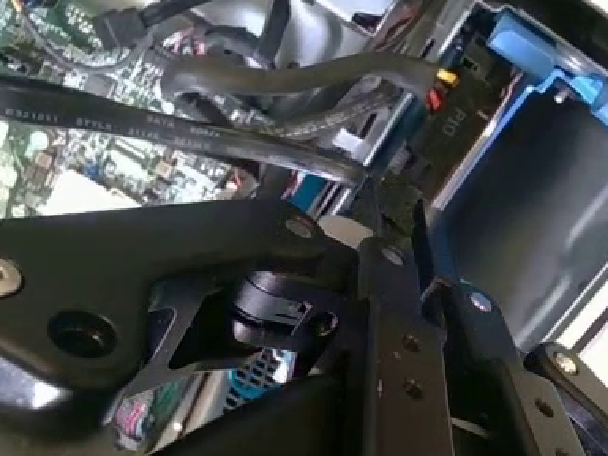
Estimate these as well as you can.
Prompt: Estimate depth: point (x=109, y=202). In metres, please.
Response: ~0.317 m

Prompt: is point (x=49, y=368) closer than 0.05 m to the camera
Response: No

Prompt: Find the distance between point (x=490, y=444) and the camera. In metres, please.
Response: ~0.086 m

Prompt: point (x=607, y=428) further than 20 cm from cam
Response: No

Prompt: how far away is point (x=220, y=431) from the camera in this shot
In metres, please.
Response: ~0.074 m

